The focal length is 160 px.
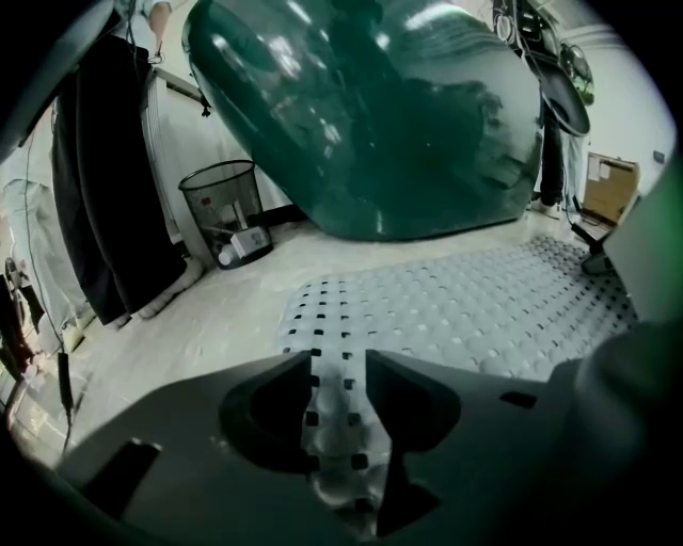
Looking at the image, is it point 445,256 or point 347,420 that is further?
point 445,256

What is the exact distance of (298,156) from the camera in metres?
0.28

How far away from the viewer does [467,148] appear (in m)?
0.21

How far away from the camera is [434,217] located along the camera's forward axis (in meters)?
0.30

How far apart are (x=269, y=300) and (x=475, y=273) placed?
0.34 metres

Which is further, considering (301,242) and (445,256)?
(301,242)

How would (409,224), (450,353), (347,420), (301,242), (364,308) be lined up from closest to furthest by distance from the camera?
1. (347,420)
2. (450,353)
3. (364,308)
4. (409,224)
5. (301,242)

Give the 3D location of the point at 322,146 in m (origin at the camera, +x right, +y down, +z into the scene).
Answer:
(-0.035, -0.237, 0.256)

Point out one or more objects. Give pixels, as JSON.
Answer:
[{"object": "dark bathtub", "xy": [374, 118]}]

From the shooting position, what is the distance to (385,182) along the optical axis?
0.28m

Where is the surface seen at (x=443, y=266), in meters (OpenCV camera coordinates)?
(0.169, -0.011, 0.242)

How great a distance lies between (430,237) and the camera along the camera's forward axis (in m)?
0.36

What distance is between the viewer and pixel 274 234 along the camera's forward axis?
0.69m

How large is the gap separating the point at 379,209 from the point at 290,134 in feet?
0.77

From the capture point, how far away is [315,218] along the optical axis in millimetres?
414

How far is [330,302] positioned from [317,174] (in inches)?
10.37

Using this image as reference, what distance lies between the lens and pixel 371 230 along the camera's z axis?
14.20 inches

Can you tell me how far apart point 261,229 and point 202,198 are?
0.647 ft
